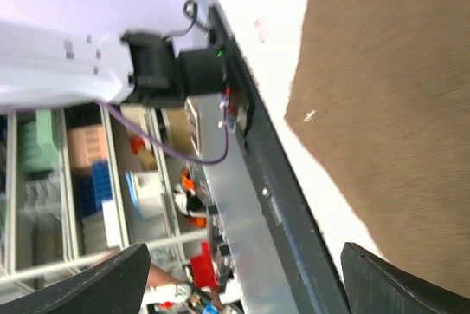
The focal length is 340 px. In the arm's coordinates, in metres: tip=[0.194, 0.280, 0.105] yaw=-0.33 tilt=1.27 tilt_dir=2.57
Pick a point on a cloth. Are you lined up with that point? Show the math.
Cloth: pixel (415, 82)
Going straight down, the gripper lands at: (416, 209)
Error right in the image ≈ -0.022 m
Error up in the image ≈ 0.057 m
Image right, in the arm's axes = (cos(yaw), sin(yaw)) = (cos(-0.33), sin(-0.33)) = (0.946, -0.324)
Image up, in the arm's axes = (-sin(yaw), cos(yaw)) = (0.324, 0.946)
Move = error right × image right + error up × image up = -0.022 × (0.946, -0.324) + 0.057 × (0.324, 0.946) = (-0.002, 0.061) m
New position = tip + move = (0.194, 0.280) + (-0.002, 0.061) = (0.192, 0.341) m
Length of the move = √((-0.002)² + 0.061²) = 0.061 m
Lined up (within 0.02 m)? 0.061 ≥ 0.02, so no
